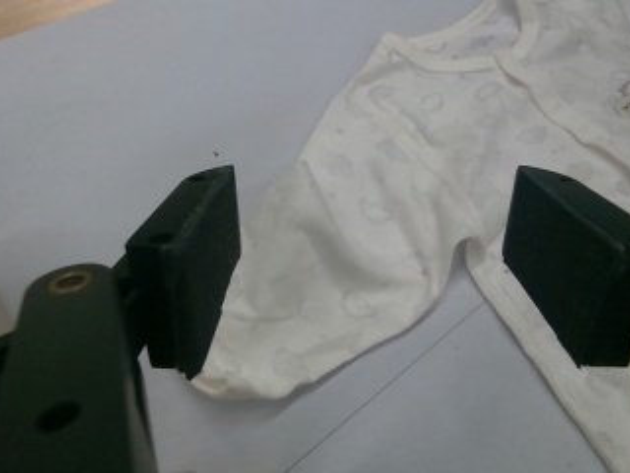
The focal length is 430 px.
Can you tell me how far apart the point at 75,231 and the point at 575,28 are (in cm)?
35.4

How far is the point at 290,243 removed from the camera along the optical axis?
0.22 meters

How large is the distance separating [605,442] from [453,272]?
10.1 cm

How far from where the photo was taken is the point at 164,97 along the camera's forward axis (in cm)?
26.2

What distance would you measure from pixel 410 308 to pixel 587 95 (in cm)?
19.9

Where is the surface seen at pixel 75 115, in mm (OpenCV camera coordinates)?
(-135, -69, 253)

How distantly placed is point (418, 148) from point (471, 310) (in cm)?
10.1

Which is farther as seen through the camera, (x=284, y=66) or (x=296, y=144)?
(x=284, y=66)

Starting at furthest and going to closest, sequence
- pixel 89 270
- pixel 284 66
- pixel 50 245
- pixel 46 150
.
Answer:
pixel 284 66, pixel 46 150, pixel 50 245, pixel 89 270

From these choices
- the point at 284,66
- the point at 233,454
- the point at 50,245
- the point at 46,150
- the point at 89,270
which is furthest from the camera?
the point at 284,66

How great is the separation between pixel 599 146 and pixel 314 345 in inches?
8.50

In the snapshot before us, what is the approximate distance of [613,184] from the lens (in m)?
0.24

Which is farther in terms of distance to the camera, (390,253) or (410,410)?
(390,253)

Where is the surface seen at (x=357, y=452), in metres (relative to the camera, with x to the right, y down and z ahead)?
(0.019, 0.093, 0.182)

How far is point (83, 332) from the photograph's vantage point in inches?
2.58

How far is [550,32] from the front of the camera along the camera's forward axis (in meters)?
0.29

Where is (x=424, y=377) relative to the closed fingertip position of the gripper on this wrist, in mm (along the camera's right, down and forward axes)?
(39, 70, 89)

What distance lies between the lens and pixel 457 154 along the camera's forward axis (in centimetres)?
25.0

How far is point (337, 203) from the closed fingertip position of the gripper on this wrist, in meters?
0.13

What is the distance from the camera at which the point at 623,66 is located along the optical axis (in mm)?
290

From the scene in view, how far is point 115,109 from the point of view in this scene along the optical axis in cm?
25.6

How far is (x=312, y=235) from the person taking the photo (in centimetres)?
22.6

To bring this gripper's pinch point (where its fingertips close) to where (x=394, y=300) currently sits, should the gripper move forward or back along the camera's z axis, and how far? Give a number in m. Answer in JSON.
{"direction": "forward", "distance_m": 0.105}

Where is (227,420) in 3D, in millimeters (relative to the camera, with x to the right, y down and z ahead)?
(-37, 79, 186)

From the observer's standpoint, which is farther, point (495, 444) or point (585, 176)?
point (585, 176)

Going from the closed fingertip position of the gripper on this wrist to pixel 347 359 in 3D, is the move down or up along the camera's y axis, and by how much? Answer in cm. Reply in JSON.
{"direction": "down", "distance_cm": 6.2}

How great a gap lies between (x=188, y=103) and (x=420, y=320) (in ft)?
0.60
